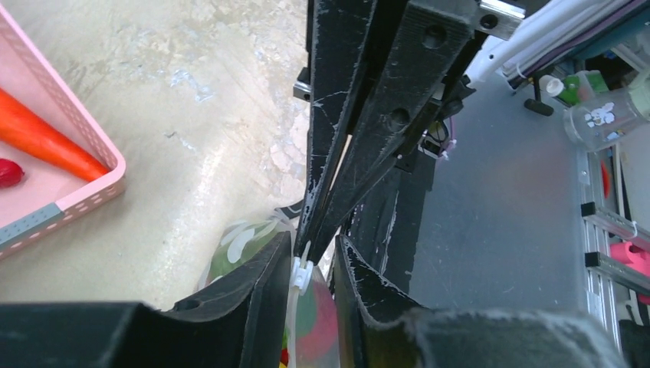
Along the camera's optical axis, how much farther is the surface at x=543, y=90 than the surface at x=47, y=52 (mm)? Format: JSON
Answer:
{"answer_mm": 374}
Depth check: which is nearer the camera, the surface at x=621, y=281 or the surface at x=464, y=23? Format: JSON
Answer:
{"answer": "surface at x=464, y=23"}
Which is farther away in this picture, the surface at x=553, y=225 or the surface at x=26, y=141? Format: JSON
Answer:
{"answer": "surface at x=553, y=225"}
Any idea how far the surface at x=543, y=90 is from the surface at x=26, y=141 (mm)? Format: JSON
Answer:
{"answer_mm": 933}
What distance separates the surface at x=168, y=196 from the camera (mm)? Format: JSON
Answer:
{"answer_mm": 395}
